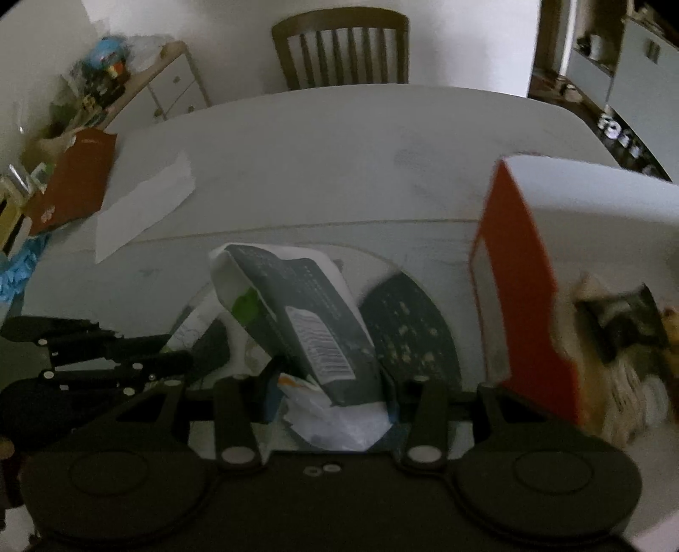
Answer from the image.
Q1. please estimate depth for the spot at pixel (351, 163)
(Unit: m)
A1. about 0.326 meters

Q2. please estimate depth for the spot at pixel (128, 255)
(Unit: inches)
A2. about 12.4 inches

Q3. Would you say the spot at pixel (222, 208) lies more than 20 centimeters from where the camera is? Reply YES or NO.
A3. YES

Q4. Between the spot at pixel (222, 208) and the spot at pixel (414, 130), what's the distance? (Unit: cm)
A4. about 24.6 centimeters

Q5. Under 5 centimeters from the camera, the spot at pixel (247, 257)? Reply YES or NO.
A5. NO

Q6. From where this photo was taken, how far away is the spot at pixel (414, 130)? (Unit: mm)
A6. about 344 millimeters

